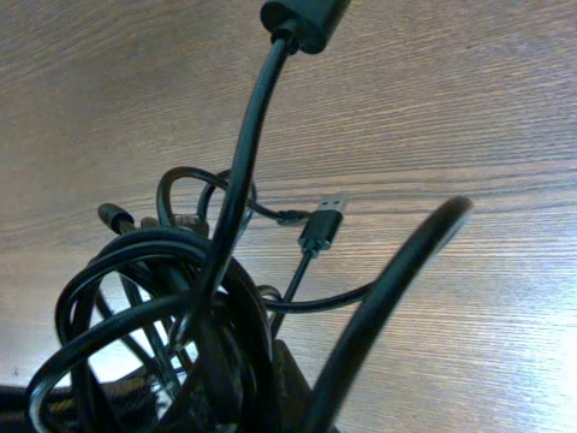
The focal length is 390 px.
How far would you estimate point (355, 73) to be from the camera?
0.249 metres

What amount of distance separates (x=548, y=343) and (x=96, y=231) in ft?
1.245

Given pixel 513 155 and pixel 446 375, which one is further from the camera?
pixel 446 375

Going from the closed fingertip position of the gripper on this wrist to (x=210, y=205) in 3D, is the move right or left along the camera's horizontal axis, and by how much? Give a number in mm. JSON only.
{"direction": "left", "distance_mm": 56}

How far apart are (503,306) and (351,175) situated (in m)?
0.124

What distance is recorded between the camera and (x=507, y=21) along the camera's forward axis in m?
0.214

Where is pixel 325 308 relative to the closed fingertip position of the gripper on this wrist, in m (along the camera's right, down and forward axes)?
(0.035, 0.033, 0.197)

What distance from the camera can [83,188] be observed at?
37.0cm

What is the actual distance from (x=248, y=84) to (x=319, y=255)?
13.4cm

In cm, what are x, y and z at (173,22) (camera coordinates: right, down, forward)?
(-8.7, -14.6, 28.6)

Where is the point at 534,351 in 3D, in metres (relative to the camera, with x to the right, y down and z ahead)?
(0.152, 0.084, 0.254)

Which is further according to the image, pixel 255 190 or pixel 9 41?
pixel 9 41

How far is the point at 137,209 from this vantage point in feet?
1.149

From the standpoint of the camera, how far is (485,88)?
0.741 ft

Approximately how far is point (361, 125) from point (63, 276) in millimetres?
366

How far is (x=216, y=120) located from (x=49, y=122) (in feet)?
0.637

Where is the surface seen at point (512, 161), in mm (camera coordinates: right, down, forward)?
(126, -31, 231)

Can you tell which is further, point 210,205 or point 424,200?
point 210,205

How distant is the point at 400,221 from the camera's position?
263 mm

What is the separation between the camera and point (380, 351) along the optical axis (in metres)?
0.294

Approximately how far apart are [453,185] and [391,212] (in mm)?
41

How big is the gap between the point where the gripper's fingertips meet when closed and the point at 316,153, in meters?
0.196

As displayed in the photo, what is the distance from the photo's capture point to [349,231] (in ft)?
0.913

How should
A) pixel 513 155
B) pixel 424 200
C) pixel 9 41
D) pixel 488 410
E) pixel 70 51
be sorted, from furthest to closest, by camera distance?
pixel 9 41 → pixel 70 51 → pixel 488 410 → pixel 424 200 → pixel 513 155

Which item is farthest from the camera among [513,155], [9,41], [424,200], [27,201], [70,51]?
[27,201]

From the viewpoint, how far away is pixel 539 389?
0.259 metres

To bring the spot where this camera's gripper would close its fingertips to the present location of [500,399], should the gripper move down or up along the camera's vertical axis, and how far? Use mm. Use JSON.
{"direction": "down", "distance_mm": 87}
